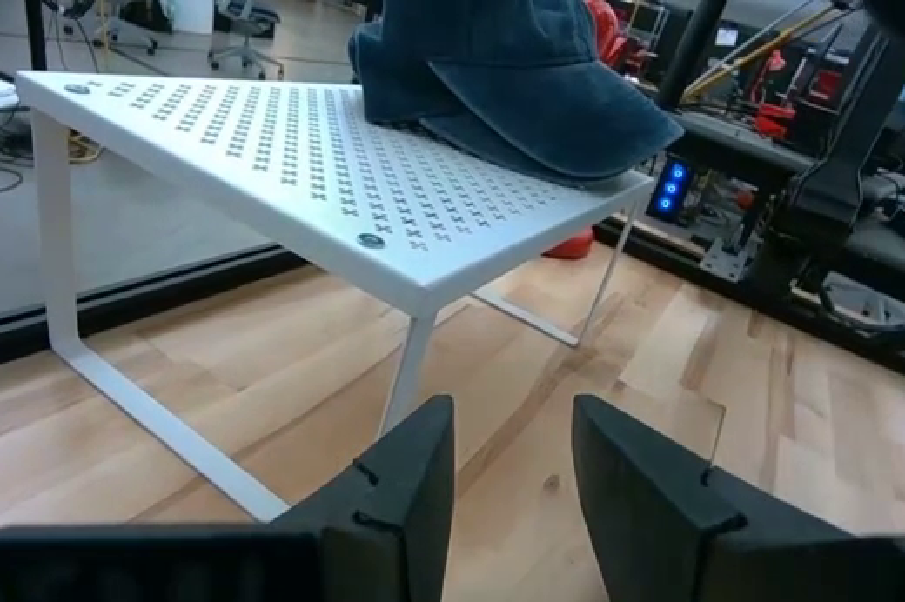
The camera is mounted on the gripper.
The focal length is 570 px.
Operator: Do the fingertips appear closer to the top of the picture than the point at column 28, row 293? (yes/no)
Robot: no
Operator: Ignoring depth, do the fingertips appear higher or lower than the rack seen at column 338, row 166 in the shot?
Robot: lower
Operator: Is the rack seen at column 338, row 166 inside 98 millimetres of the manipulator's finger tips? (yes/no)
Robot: no
